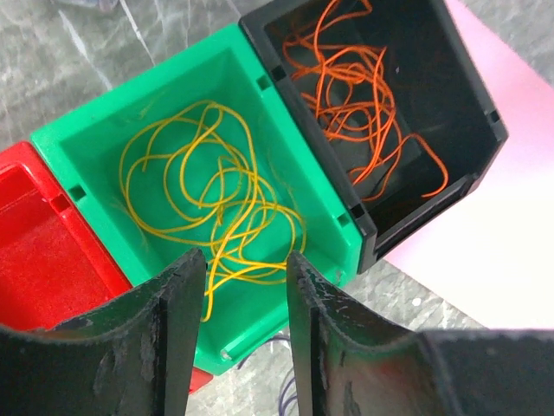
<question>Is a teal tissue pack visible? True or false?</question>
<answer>False</answer>
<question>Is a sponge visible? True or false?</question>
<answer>False</answer>
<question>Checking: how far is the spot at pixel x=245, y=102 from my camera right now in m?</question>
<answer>0.227 m</answer>
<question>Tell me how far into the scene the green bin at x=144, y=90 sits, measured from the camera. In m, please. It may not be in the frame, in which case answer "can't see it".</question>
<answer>0.186 m</answer>
